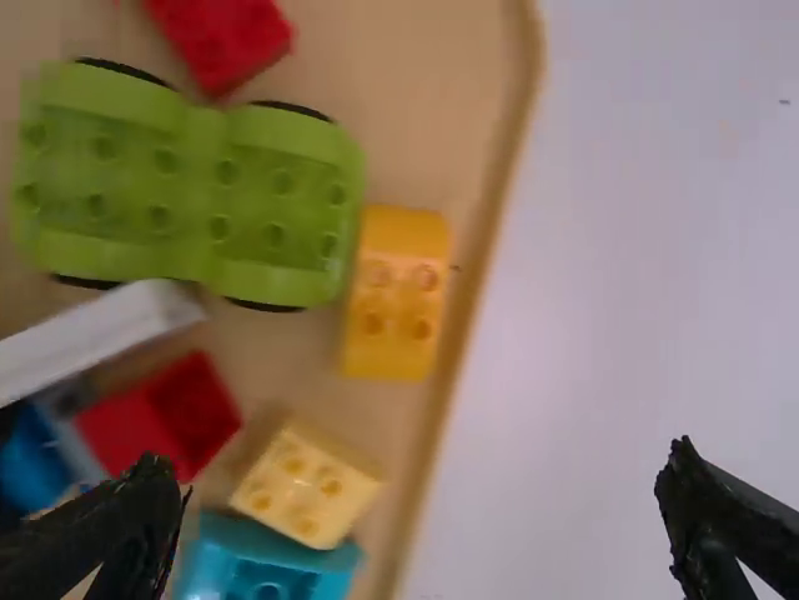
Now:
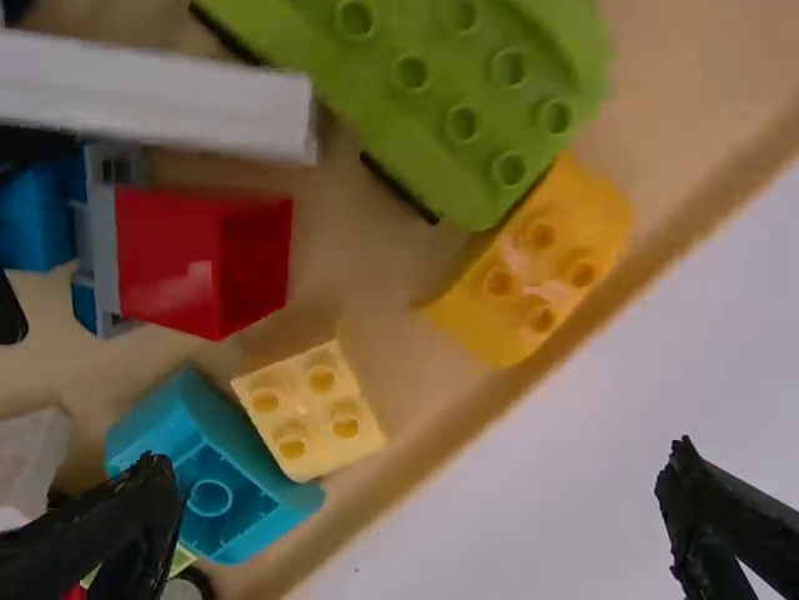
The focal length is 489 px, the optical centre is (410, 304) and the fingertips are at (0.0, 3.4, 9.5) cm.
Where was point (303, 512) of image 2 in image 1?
[346, 570]
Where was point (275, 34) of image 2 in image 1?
[112, 265]
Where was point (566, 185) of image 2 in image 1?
[381, 227]
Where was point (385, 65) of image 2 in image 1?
[198, 234]
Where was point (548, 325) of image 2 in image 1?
[429, 330]
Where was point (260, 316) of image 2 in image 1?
[223, 443]
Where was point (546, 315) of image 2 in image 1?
[422, 324]
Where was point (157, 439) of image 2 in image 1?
[203, 576]
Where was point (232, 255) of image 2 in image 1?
[176, 414]
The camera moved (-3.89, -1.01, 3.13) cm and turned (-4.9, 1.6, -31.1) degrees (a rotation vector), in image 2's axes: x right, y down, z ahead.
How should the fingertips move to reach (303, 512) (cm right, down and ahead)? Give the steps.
Match in image 1: (346, 570)
Lens distortion: small
With the camera's turn undone = (346, 570) rotated by (4.9, -1.6, 31.1) degrees = (221, 450)
Shift in x = 221 - 303 = -82 px
Pixels from centre = 221 - 410 = -189 px
Depth = (focal length · move right - pixels from centre · move ahead) / shift = (489 · (-3.89) - (-189) · 3.13) / (-82) = (-1902.21 - (-591.57)) / (-82) = -1310.64 / (-82) = 16.0 cm
Right of the camera = (x - centre x) · depth / focal length = (303 - 410) · 16.0 / 489 = -3.5 cm
Down from the camera = (y - centre y) · depth / focal length = (512 - 304) · 16.0 / 489 = 6.8 cm
Offset = (right, down, depth) - fingertips = (-3.5, 6.8, 16.0) - (0.0, 3.4, 9.5) = (-3.5, 3.4, 6.5) cm
Would closing now pinch that exact spot? no
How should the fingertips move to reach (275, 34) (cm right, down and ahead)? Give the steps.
Match in image 1: (112, 265)
Lens distortion: small
With the camera's turn undone = (112, 265) rotated by (4.9, -1.6, 31.1) degrees = (163, 64)
Shift in x = 163 - 275 = -112 px
Pixels from centre = 163 - 410 = -247 px
Depth = (focal length · move right - pixels from centre · move ahead) / shift = (489 · (-3.89) - (-247) · 3.13) / (-112) = (-1902.21 - (-773.11)) / (-112) = -1129.1 / (-112) = 10.1 cm
Right of the camera = (x - centre x) · depth / focal length = (275 - 410) · 10.1 / 489 = -2.8 cm
Down from the camera = (y - centre y) · depth / focal length = (34 - 304) · 10.1 / 489 = -5.6 cm
Offset = (right, down, depth) - fingertips = (-2.8, -5.6, 10.1) - (0.0, 3.4, 9.5) = (-2.8, -9.0, 0.6) cm
Would closing now pinch that exact spot? no
